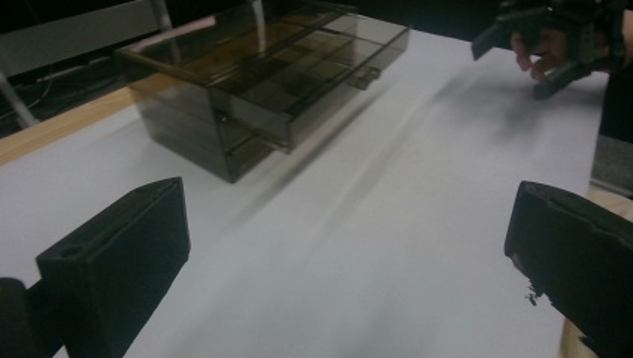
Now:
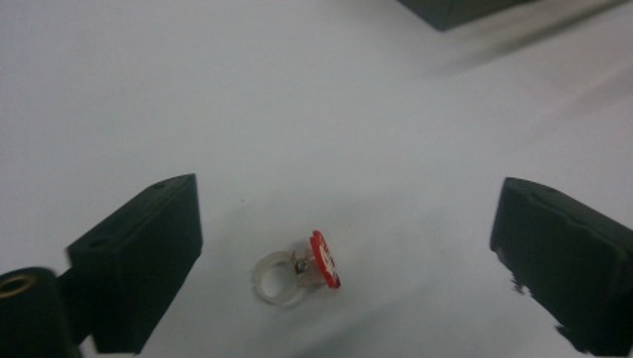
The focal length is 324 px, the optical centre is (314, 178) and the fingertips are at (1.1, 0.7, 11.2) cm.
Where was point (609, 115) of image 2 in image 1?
[357, 217]
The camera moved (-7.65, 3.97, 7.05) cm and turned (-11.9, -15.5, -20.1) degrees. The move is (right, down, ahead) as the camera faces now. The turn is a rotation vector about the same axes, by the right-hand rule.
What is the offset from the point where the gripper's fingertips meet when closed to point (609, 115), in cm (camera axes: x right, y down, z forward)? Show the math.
Same point in image 1: (357, 217)
Lens distortion: small
Without the rotation = (357, 217) rotated by (11.9, 15.5, 20.1) degrees = (444, 180)
Disparity in x = 444 - 609 = -165 px
Pixels from centre = 444 - 314 = 130 px
Depth = (focal length * move right - pixels from centre * move ahead) / disparity = (324 * (-7.65) - 130 * 7.05) / (-165) = (-2478.6 - 916.5) / (-165) = -3395.1 / (-165) = 20.6 cm
Right of the camera = (x - centre x) * depth / focal length = (609 - 314) * 20.6 / 324 = 18.8 cm
Down from the camera = (y - centre y) * depth / focal length = (115 - 178) * 20.6 / 324 = -4.0 cm
Offset = (right, down, depth) - fingertips = (18.8, -4.0, 20.6) - (1.1, 0.7, 11.2) = (17.7, -4.7, 9.4) cm
Between the fingers? no
